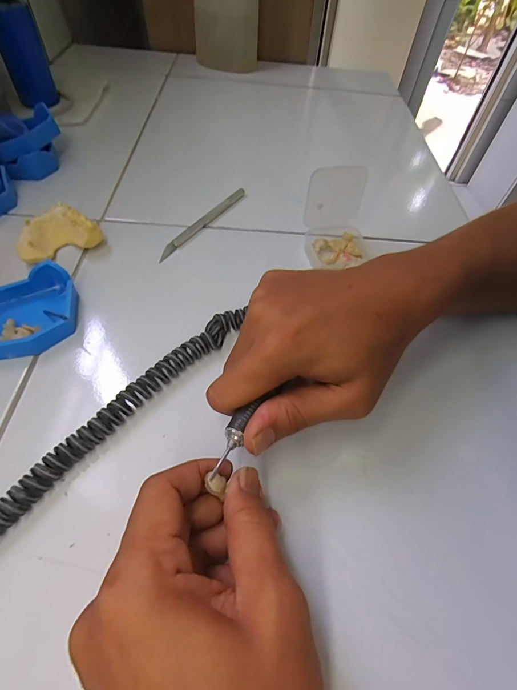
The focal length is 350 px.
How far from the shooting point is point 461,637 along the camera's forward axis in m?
0.18

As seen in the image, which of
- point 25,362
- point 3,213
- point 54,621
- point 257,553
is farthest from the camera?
point 3,213

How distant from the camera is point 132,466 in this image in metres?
0.22

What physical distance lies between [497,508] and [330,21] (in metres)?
1.71

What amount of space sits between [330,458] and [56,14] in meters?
0.87

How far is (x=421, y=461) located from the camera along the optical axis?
0.23 m

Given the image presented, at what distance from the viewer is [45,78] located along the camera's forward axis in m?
0.47

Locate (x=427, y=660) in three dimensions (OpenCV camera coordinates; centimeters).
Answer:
(8.3, 15.5, 17.4)

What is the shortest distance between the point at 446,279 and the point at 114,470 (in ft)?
0.78

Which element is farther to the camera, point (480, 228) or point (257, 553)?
point (480, 228)

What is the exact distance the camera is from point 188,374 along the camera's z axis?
26.0cm

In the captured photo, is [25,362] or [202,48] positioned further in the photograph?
[202,48]

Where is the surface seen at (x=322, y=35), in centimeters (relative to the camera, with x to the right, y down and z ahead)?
(25.3, -121.8, 139.0)

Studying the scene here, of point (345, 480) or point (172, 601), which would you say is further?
point (345, 480)

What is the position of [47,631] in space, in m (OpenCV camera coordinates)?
(-0.104, 0.141, 0.174)

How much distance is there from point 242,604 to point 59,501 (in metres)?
0.13

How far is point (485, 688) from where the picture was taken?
0.17m

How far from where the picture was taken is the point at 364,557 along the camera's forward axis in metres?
0.20

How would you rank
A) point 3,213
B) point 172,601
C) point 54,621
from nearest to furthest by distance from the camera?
1. point 172,601
2. point 54,621
3. point 3,213

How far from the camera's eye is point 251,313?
0.20m

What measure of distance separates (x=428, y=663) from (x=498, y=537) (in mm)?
79

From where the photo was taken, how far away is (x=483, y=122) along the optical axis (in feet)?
6.10

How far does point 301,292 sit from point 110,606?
167 mm
